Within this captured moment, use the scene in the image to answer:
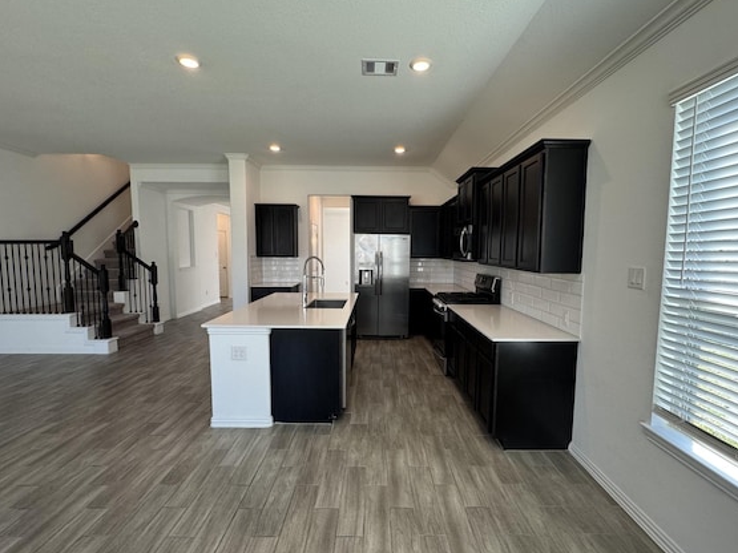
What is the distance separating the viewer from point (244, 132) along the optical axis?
14.5ft

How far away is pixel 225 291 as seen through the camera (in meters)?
10.7

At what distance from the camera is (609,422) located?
7.14ft

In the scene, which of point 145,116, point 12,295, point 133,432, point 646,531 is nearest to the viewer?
point 646,531

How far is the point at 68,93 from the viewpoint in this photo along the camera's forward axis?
3442mm

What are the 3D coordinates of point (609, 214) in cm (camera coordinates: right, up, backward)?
(157, 40, -222)

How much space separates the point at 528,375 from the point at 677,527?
1.09 m

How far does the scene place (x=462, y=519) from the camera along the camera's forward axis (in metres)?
1.97

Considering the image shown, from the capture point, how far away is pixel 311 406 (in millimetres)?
3084

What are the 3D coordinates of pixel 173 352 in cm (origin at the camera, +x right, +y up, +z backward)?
(-286, -113, -524)

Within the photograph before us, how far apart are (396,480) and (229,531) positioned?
1027 millimetres

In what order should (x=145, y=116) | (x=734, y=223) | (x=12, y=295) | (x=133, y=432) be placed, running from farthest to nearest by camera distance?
(x=12, y=295), (x=145, y=116), (x=133, y=432), (x=734, y=223)

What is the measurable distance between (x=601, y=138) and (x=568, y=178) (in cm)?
31

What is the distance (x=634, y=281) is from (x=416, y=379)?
2.63m

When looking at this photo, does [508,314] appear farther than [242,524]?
Yes

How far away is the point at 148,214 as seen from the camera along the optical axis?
663cm

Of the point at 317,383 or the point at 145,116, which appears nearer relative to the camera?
the point at 317,383

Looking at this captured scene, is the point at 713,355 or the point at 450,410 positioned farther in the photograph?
the point at 450,410

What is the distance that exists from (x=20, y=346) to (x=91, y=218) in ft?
8.65

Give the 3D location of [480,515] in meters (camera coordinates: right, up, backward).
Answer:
(0.65, -1.39, -2.00)

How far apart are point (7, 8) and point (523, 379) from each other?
13.5 ft

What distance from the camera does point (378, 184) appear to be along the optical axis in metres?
6.29

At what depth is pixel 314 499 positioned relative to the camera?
216 cm
